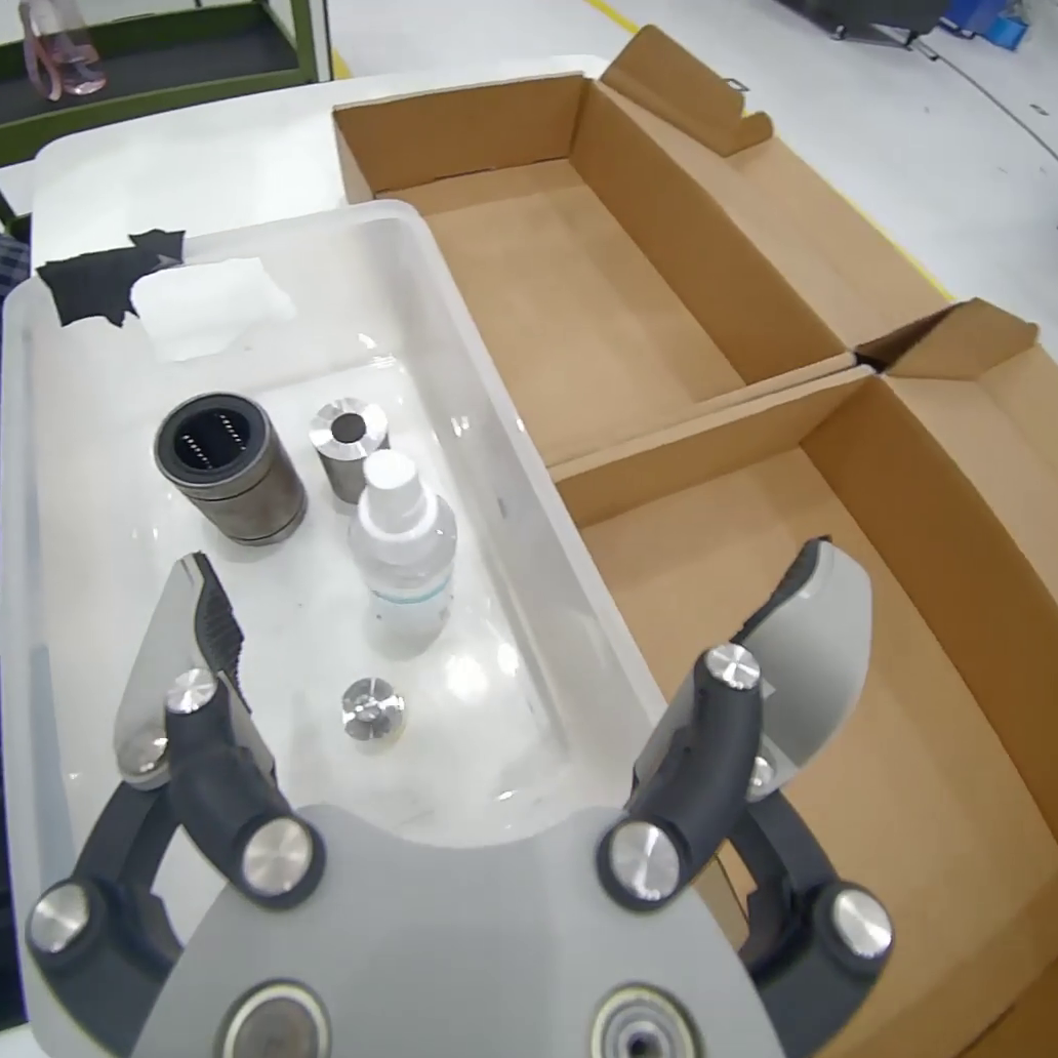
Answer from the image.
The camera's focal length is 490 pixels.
### 0.02m wide hole, the black bearing sleeve pass or not
Write 1 for yes and 0 for no.
0

### What is the longest measurement of the black bearing sleeve? Give it in m. A rough figure will do.
0.08

### Which of the grey metal cylinder and the white bottle is the camera farther from?
grey metal cylinder

### width check, the small metal stud vs 0.0099m: is it wider
Write 1 for yes and 0 for no.
1

